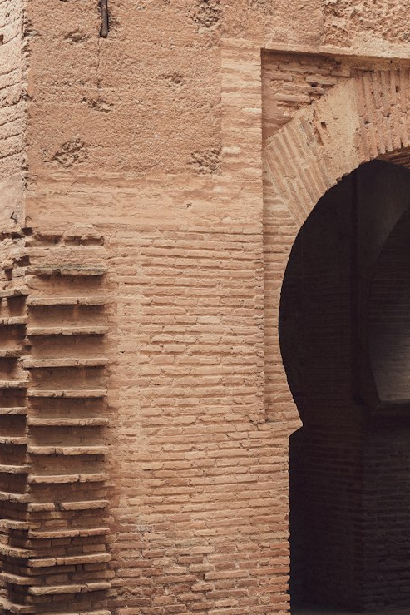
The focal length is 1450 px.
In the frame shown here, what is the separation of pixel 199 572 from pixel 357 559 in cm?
428

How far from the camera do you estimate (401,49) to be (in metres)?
8.69

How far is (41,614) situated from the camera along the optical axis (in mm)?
7476

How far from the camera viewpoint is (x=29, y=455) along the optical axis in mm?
7521

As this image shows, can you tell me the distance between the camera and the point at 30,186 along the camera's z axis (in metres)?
7.52

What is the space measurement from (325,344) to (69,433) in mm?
4989

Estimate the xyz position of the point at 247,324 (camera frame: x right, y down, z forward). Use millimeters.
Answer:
(237, 98, 8114)

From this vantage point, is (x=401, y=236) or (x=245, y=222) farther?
(x=401, y=236)

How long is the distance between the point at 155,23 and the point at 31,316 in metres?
1.76

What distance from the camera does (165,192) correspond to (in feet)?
25.9

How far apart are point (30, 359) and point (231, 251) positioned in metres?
1.33

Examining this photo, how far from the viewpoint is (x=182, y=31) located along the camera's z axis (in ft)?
26.3

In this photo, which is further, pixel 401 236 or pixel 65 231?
pixel 401 236

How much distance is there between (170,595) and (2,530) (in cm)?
97

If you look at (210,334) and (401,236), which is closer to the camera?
(210,334)

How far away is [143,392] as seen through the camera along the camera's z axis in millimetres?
7788

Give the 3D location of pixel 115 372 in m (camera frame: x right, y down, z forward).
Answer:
(-0.48, 0.35, 7.73)

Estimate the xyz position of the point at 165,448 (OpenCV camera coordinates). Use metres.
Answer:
(-0.22, 0.76, 7.82)

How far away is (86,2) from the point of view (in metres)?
7.73

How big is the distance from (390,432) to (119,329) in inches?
185

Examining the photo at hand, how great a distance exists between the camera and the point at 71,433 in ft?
25.0
